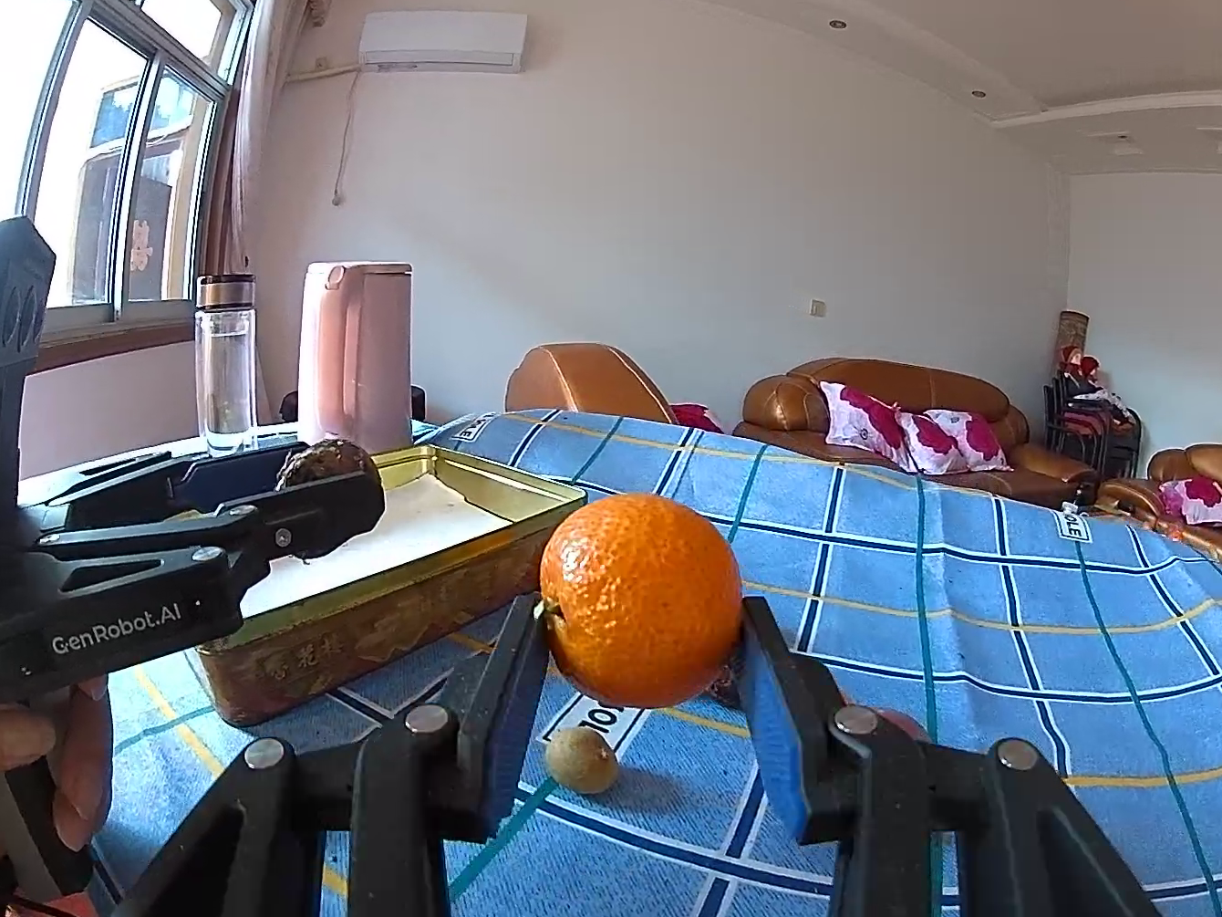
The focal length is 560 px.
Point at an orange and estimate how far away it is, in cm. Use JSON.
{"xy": [641, 599], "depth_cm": 9.9}
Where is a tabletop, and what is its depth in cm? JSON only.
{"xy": [1040, 661], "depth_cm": 27.6}
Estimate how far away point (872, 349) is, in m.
3.014
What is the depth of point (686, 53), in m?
2.315
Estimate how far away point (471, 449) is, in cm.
57.1
